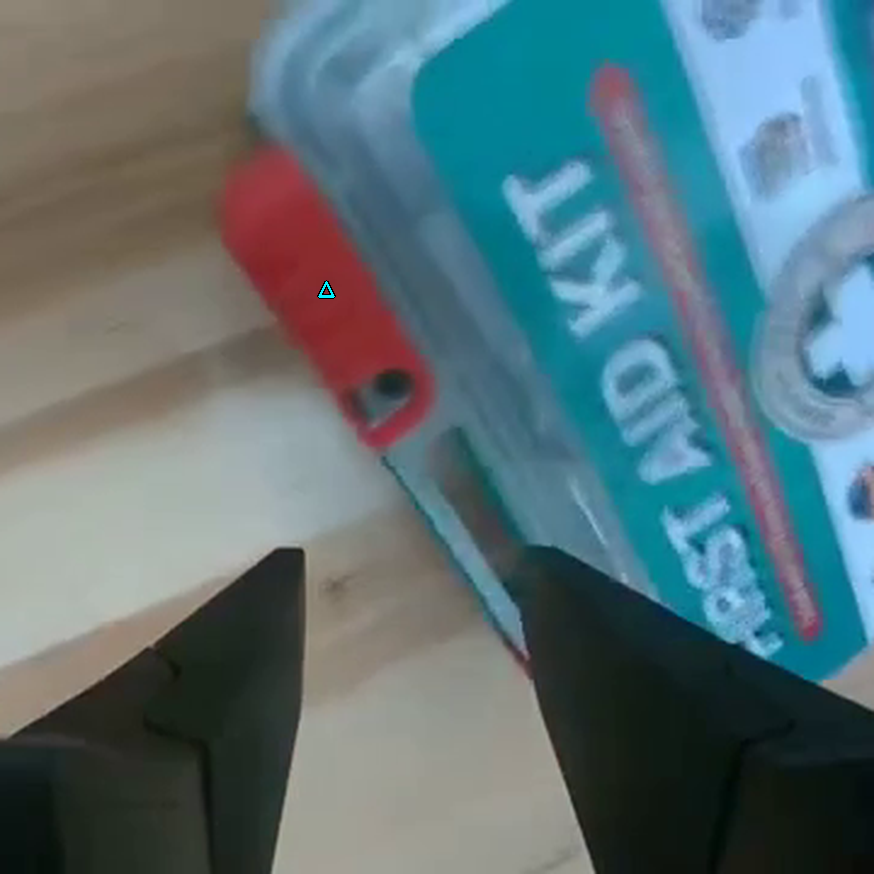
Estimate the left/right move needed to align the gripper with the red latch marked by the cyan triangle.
1.2 cm to the left
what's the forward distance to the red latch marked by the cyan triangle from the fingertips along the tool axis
1.1 cm
